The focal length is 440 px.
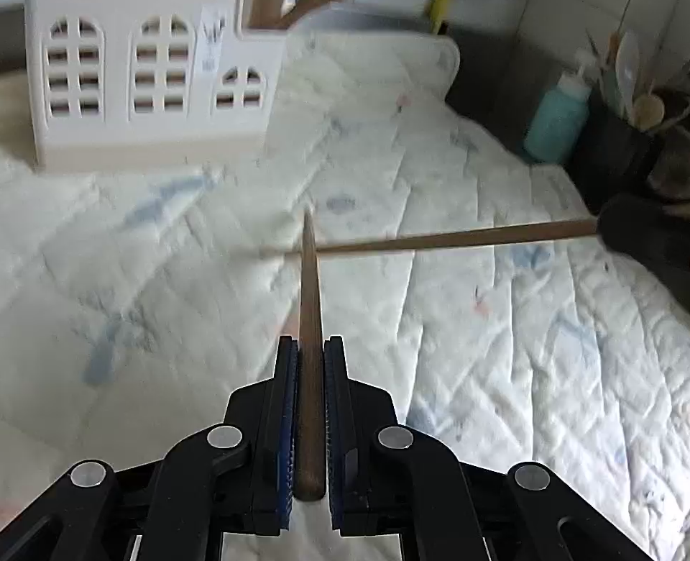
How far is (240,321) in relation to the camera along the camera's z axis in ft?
0.747

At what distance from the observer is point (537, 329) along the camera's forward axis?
11.02 inches

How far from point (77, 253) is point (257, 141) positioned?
0.175 metres

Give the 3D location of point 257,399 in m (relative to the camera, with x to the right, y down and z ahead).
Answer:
(-0.019, 0.027, 0.097)

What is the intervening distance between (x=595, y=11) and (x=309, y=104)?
44.5 cm

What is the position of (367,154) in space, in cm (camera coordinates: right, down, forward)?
(2.2, -11.5, 39.6)

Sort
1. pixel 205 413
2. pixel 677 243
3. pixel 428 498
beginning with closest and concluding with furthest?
pixel 428 498 < pixel 677 243 < pixel 205 413

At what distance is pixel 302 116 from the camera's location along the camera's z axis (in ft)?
1.390

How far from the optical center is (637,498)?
0.197m

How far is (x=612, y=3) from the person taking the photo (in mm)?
446

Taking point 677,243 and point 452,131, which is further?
point 452,131

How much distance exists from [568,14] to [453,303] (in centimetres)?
52.9

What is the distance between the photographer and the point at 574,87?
0.472 metres

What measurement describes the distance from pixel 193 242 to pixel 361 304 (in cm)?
10.8

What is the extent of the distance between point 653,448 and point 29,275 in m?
0.396

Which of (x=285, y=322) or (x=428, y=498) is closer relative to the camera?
(x=428, y=498)

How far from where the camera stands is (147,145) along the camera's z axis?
0.947 feet

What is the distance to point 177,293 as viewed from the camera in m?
0.228

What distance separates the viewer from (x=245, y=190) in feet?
1.018

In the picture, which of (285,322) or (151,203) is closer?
(285,322)

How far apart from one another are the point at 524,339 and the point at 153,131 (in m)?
0.292

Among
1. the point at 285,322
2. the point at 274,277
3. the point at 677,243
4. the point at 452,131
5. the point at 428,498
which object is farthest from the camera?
the point at 452,131

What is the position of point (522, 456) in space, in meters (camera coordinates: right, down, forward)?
(0.094, 0.094, 0.209)
